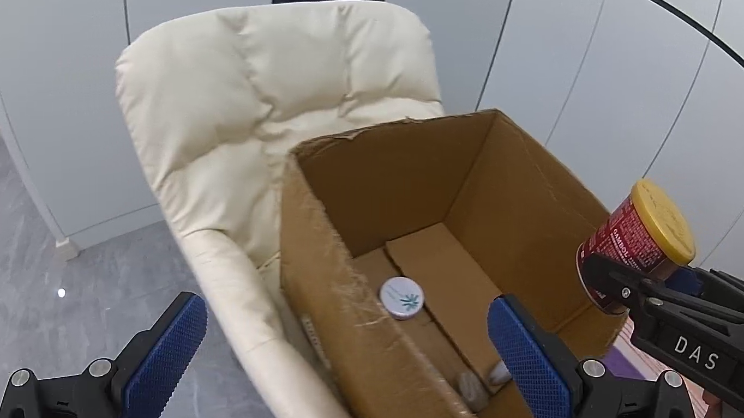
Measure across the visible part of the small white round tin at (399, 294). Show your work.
Real span ~ 5.9 cm
Opposite edges: (385, 280), (418, 313)
Span in pixels = sqrt((418 - 385)**2 + (313 - 280)**2) = 47 px
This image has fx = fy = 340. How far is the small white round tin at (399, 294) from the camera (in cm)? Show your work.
Distance from the camera = focal length * real span / span in pixels = 340 * 5.9 / 47 = 42.7 cm
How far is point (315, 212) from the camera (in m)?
0.23
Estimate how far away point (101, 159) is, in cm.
74.1
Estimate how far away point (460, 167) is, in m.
0.44
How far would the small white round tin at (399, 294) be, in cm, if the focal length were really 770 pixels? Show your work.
Distance from the camera = focal length * real span / span in pixels = 770 * 5.9 / 47 = 96.7 cm
